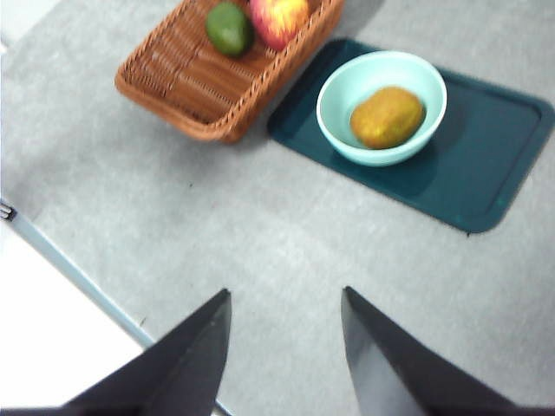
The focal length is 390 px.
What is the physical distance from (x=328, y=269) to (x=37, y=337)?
32.4 cm

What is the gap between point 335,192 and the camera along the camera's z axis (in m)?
0.411

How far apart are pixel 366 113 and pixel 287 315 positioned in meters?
0.211

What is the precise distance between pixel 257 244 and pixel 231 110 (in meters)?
0.143

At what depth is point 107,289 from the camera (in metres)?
0.429

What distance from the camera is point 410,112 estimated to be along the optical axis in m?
0.378

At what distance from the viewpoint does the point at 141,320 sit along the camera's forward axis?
1.326 ft

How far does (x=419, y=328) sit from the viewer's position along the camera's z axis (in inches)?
13.28

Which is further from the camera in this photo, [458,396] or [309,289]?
[309,289]

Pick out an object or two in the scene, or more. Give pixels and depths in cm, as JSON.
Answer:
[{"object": "golden fruit", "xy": [388, 117], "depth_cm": 37.5}, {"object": "teal bowl", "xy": [347, 87], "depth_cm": 41.4}]

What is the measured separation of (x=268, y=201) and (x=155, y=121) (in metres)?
0.207

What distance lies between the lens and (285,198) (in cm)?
42.3

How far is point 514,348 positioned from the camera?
314 mm

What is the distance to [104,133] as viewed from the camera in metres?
0.532

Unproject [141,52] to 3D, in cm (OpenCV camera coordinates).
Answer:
(-17.7, -19.2, 48.7)

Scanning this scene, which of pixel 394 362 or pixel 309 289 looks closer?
pixel 394 362

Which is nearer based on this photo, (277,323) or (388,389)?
(388,389)

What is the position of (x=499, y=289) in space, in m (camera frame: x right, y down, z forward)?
(0.184, 0.070, 0.335)
